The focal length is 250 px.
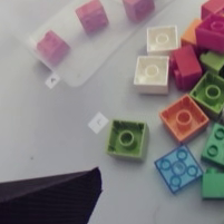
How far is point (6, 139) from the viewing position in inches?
11.26

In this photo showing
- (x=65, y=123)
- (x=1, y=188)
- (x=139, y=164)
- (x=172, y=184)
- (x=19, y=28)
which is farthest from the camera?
(x=65, y=123)

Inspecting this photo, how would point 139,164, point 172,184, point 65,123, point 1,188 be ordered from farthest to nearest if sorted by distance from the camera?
point 65,123 → point 139,164 → point 172,184 → point 1,188

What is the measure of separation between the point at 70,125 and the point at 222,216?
17.3cm

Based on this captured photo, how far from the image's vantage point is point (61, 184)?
8.0 centimetres

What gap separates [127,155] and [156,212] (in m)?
0.057

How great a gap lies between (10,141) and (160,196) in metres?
0.183

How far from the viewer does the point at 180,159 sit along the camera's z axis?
20.1 centimetres

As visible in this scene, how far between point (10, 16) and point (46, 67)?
150 mm

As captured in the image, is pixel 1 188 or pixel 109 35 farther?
pixel 109 35

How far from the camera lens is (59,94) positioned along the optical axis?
0.286m

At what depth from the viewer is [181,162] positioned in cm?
19.9

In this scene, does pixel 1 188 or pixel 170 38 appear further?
pixel 170 38

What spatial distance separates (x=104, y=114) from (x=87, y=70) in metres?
0.052

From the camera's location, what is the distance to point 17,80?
31.6 cm

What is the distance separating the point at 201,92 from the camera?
8.77 inches

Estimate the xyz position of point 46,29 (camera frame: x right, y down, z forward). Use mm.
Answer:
(-56, -64, 192)

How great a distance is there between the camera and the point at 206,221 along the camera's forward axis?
19.1cm

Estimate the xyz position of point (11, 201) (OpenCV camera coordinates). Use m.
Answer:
(-0.026, 0.021, 0.057)

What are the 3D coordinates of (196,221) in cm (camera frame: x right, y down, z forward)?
(6.8, 9.5, 19.4)

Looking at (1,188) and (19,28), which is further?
(19,28)

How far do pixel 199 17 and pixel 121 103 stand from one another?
140 mm

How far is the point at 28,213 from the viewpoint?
62mm
